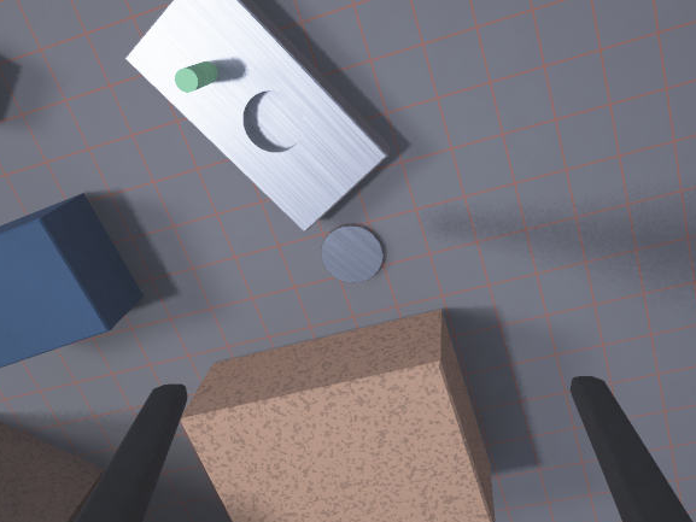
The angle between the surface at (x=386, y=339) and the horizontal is 90°.
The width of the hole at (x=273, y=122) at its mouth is 17 mm.
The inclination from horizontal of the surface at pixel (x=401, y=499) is 0°.
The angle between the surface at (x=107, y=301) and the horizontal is 90°.
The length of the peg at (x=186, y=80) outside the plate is 15 mm.
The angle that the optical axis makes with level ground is 65°.
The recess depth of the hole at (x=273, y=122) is 5 mm.
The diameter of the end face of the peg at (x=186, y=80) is 6 mm.
